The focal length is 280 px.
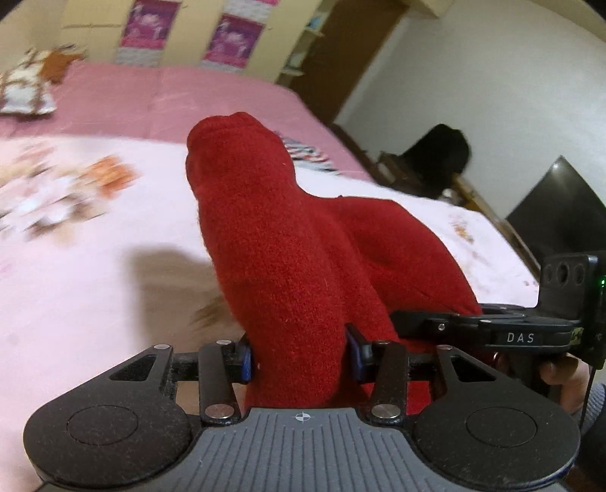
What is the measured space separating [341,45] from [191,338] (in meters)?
3.38

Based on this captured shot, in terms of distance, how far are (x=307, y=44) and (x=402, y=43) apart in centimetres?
115.2

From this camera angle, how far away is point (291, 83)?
8.844 ft

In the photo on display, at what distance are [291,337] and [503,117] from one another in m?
2.66

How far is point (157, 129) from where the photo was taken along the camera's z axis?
2.809ft

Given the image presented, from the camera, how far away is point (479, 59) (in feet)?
5.77

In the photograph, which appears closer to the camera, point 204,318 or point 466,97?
point 204,318

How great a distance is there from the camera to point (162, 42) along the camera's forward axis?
1.49 m

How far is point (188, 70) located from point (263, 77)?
3.213 feet

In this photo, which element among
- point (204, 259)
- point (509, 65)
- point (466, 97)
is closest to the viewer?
point (204, 259)

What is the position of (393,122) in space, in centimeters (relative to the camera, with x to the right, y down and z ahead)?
(98.1, -157.3, 275.8)

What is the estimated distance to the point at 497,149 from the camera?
6.030 ft

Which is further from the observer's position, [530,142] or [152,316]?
[530,142]

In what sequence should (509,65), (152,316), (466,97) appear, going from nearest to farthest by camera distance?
(152,316) < (509,65) < (466,97)

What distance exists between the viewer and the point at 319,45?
2390 millimetres

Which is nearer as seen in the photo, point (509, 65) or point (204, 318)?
point (204, 318)

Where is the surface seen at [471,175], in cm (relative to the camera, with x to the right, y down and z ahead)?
(145.3, -78.1, 208.3)

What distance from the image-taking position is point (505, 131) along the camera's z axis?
173.6cm

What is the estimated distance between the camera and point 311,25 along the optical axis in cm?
209.1

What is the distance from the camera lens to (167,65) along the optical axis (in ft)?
5.50

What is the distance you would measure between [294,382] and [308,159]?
111.6 cm

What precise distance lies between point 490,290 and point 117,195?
2.686 feet

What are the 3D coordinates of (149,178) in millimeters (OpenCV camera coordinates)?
(-212, -117, 334)
